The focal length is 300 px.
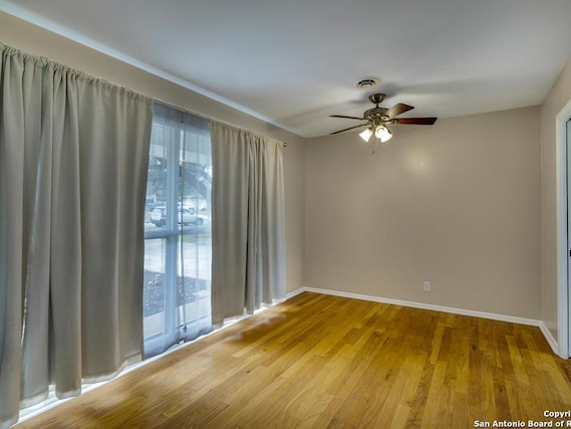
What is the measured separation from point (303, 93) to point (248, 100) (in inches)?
25.2

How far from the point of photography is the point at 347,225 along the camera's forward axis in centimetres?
456

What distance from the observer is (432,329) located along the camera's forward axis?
10.9 ft

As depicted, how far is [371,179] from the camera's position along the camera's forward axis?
4363 millimetres

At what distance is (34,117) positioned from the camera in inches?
73.1

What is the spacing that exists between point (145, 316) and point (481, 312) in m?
3.82

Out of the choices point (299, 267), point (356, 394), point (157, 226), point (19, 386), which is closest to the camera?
point (19, 386)

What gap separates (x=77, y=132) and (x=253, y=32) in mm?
1362

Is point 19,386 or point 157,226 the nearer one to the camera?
point 19,386

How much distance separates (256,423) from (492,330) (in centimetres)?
284

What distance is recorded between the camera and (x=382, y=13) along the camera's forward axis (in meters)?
1.82

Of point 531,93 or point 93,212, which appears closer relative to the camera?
point 93,212

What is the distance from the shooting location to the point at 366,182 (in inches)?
173

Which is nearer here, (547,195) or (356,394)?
(356,394)

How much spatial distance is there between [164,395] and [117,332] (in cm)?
57

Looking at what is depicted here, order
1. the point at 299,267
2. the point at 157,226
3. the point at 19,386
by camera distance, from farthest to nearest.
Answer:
the point at 299,267, the point at 157,226, the point at 19,386

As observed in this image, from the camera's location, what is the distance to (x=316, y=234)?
4.85m

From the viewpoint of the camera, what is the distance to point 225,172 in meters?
3.24

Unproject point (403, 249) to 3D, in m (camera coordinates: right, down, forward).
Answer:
(1.65, 0.49, 4.12)

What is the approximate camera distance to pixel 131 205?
2.37 metres

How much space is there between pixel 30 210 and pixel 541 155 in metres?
4.72

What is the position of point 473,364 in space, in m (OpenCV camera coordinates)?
(1.62, 1.29, 2.55)

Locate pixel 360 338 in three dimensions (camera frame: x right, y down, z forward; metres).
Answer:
(0.79, 1.30, 3.13)
